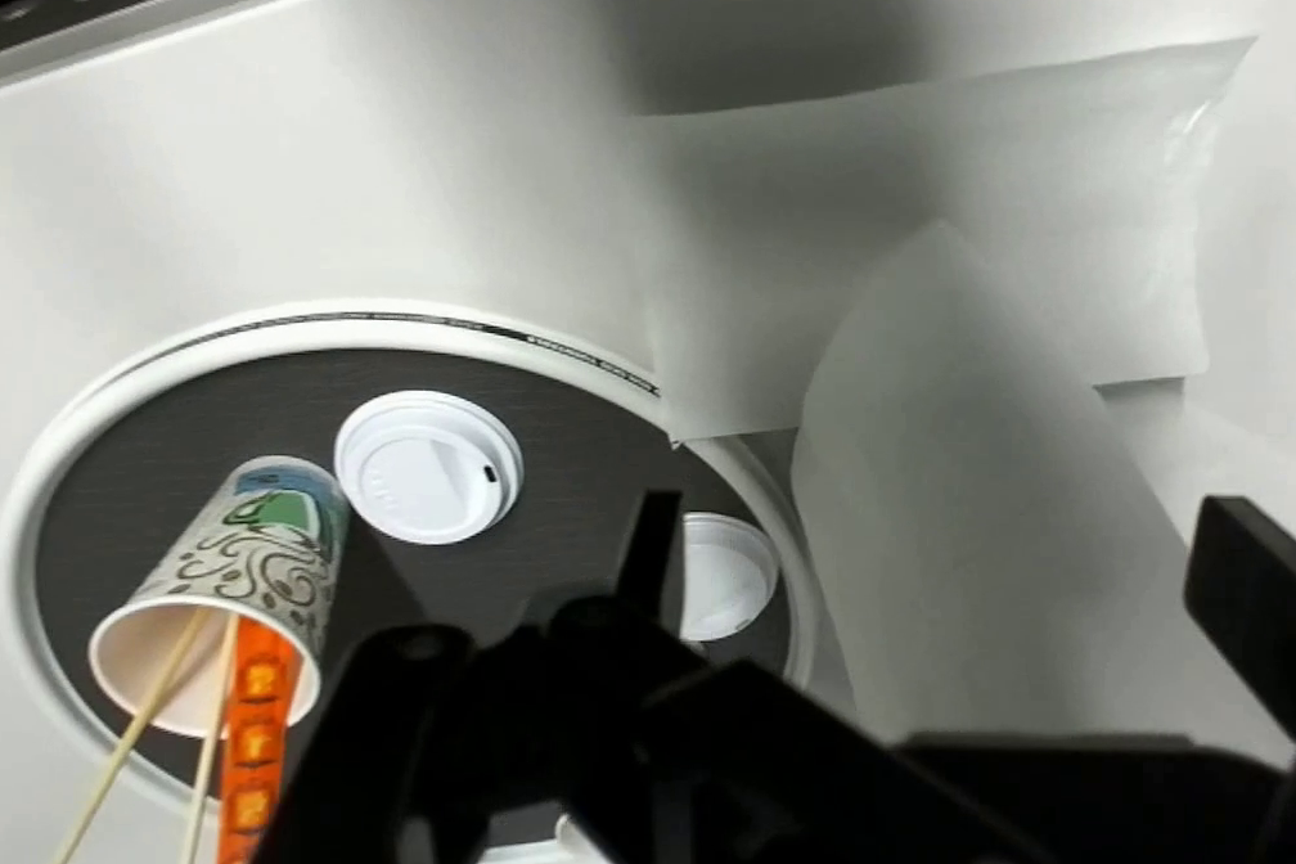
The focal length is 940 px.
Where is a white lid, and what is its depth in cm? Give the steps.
Position in the image: (428, 459)
Opposite edges: (336, 468), (522, 468)
Apparent size = 522 - 336 = 186 px
Real size: about 8.9 cm
Distance = focal length * real size / apparent size = 940 * 8.9 / 186 = 45.0 cm
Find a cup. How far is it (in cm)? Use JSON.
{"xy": [252, 562], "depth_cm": 40.8}
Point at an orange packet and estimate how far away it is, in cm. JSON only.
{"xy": [264, 658], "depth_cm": 42.1}
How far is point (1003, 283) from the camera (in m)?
0.452
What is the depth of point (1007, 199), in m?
0.442
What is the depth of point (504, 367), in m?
0.459
